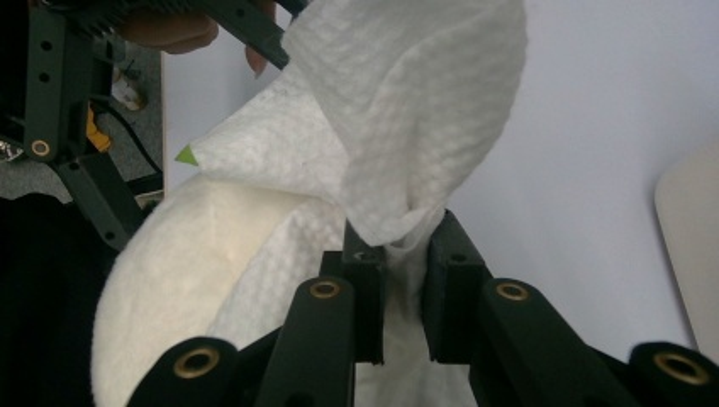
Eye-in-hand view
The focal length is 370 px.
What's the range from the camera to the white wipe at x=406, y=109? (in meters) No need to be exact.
0.07m
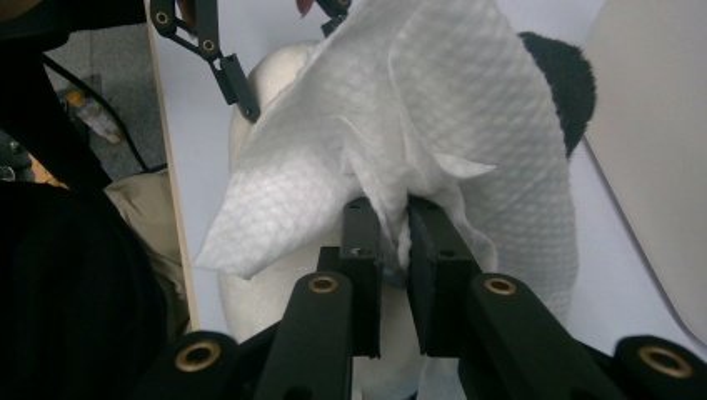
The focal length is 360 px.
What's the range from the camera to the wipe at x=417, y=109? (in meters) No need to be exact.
0.09m
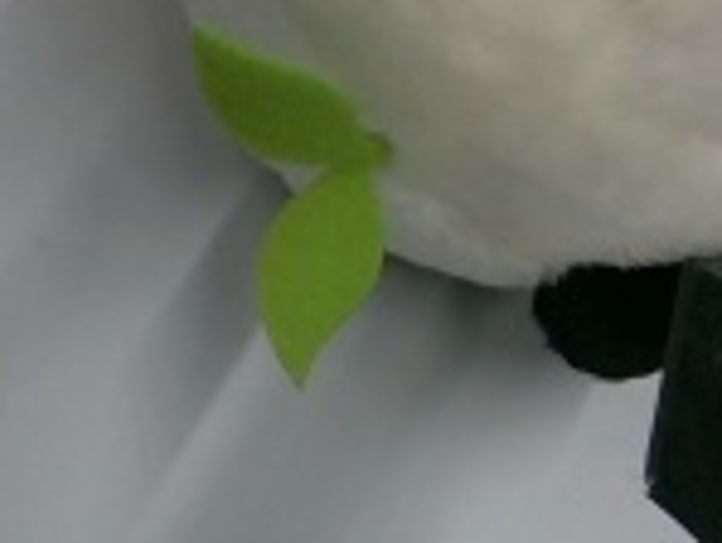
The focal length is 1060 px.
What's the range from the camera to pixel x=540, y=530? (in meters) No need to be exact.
0.20m
